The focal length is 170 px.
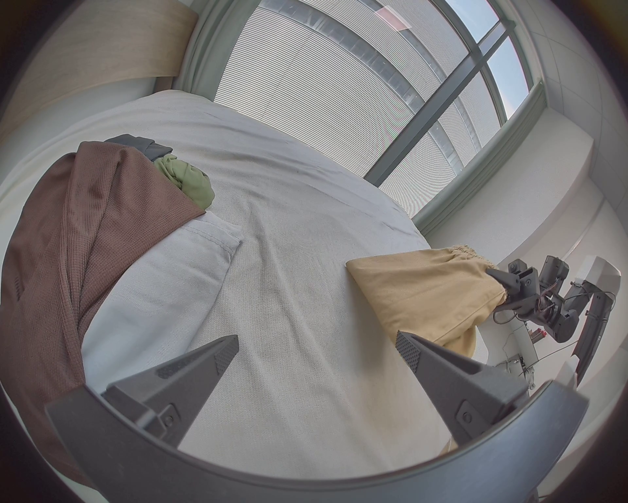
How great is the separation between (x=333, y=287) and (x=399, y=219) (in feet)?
2.949

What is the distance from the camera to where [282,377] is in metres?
0.169

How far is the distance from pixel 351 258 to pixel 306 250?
0.125 m

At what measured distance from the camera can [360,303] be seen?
0.321 meters

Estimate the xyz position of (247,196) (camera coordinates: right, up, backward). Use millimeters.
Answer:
(-137, 115, -326)

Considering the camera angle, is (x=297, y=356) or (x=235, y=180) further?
(x=235, y=180)

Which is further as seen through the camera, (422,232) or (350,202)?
(422,232)

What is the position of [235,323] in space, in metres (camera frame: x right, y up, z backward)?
(-0.092, -0.083, -0.180)

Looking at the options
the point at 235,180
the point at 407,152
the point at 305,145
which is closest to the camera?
the point at 235,180

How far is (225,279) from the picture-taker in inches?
8.07

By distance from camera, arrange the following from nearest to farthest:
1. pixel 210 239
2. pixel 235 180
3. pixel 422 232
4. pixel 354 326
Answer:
pixel 210 239 < pixel 354 326 < pixel 235 180 < pixel 422 232

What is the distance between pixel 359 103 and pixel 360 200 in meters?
0.827

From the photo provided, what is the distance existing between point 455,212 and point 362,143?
132.1 cm

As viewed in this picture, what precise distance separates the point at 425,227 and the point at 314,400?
201.6cm

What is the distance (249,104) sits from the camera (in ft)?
2.684

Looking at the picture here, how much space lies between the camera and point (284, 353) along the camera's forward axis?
0.625 ft

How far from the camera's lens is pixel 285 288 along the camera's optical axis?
0.816ft

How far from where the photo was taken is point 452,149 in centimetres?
113.1

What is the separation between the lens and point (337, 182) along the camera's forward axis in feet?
2.393

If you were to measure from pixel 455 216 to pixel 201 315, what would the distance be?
7.470 ft

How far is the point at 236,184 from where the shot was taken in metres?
0.329

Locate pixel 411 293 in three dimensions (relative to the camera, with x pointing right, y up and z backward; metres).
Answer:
(0.149, -0.062, -0.233)

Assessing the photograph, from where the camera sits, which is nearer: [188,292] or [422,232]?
[188,292]
